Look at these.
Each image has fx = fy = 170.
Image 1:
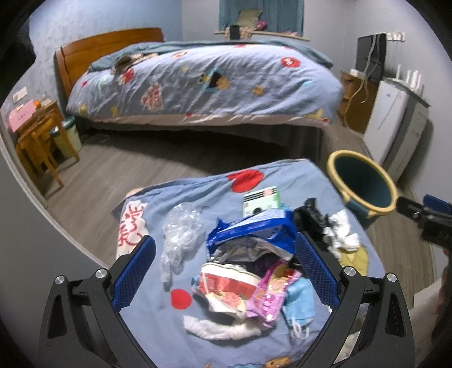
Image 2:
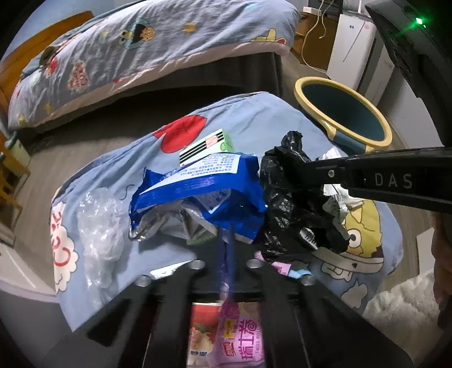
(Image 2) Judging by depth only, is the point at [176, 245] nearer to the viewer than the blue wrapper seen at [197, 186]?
No.

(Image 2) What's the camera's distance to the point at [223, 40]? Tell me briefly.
Estimated at 31.4 cm.

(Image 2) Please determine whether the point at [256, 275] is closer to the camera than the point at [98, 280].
Yes.

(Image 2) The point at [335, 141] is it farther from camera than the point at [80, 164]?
No.

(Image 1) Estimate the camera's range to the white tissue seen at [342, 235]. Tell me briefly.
28.0 cm.

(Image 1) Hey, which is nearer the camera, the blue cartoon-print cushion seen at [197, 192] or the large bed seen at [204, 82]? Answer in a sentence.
The blue cartoon-print cushion is nearer.

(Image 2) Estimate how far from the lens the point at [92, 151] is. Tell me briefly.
Depth: 59.1 cm.

